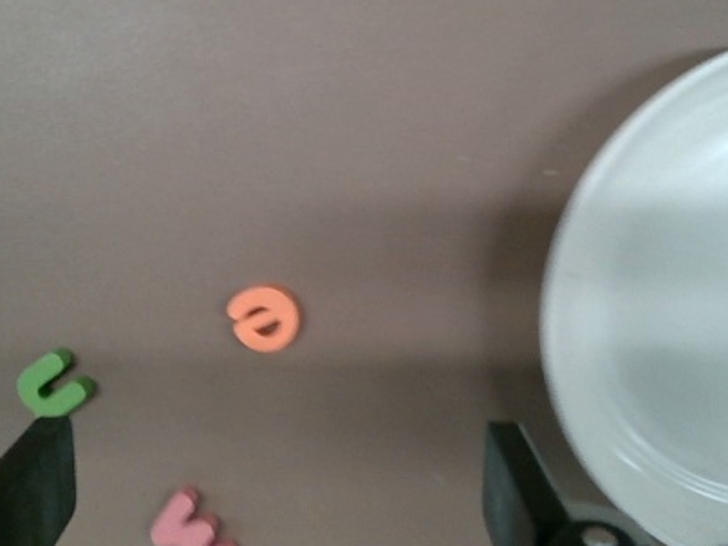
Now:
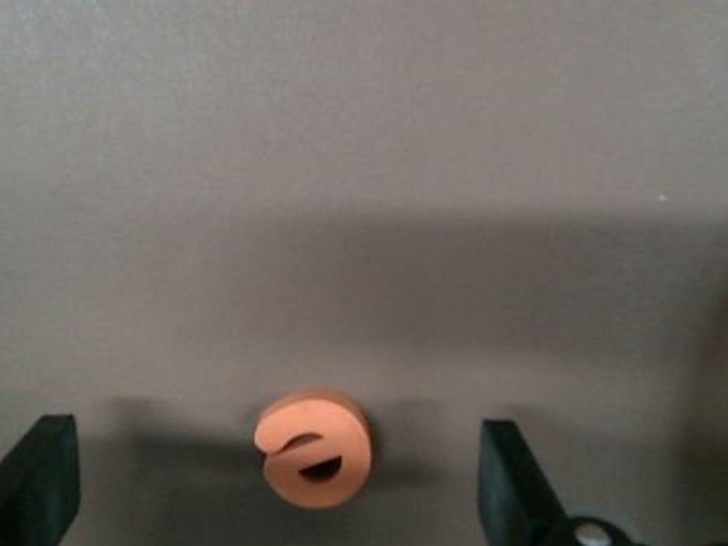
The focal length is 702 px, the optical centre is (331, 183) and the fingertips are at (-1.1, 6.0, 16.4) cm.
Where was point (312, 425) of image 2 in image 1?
[263, 302]
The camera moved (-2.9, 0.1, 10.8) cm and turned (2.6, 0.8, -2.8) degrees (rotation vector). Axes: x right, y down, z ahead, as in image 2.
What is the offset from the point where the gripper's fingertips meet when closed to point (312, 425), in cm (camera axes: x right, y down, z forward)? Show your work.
Match in image 1: (263, 302)
Lens distortion: small
Corrected for the turn = (263, 302) rotated by (-2.6, -0.8, 2.8) degrees = (246, 331)
Disparity in y = 331 - 425 = -94 px
Pixels from centre = 331 - 183 = 148 px
Depth = (focal length × move down - pixels from centre × move ahead) / disparity = (702 × 0.1 - 148 × 10.8) / (-94) = (70.2 - 1598.4) / (-94) = -1528.2 / (-94) = 16.3 cm
Right of the camera = (x - centre x) × depth / focal length = (312 - 331) × 16.3 / 702 = -0.4 cm
Down from the camera = (y - centre y) × depth / focal length = (425 - 183) × 16.3 / 702 = 5.6 cm
Offset = (right, down, depth) - fingertips = (-0.4, 5.6, 16.3) - (-1.1, 6.0, 16.4) = (0.7, -0.4, -0.1) cm
Would closing now pinch that exact spot? yes
